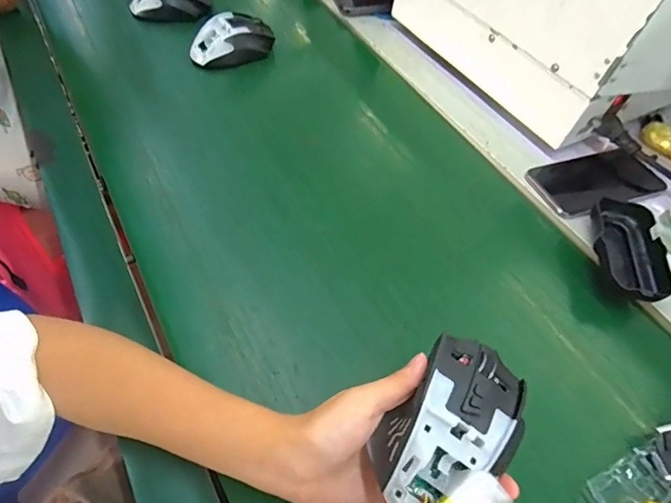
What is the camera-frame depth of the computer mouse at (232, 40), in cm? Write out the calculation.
Edge pixels: (190, 48), (274, 36)
Actual span across the line of sight: about 11.4 cm
Span in the image = sqrt((274 - 190)^2 + (48 - 36)^2) = 85 px
Focal length: about 450 px
Depth = focal length * actual span / span in the image = 450 * 11.4 / 85 = 60.4 cm
